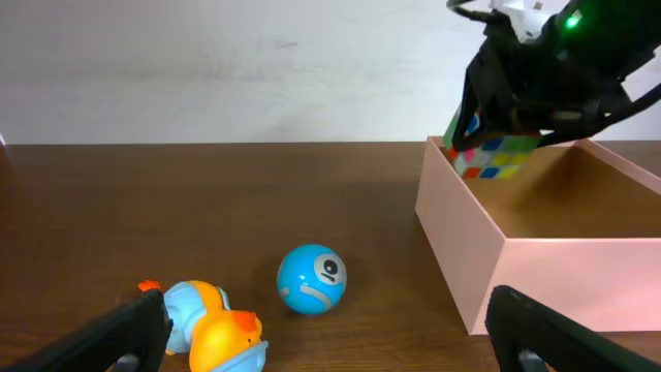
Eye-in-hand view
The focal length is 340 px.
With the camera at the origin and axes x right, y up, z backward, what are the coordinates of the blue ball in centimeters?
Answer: [-1.4, -6.5, -26.2]
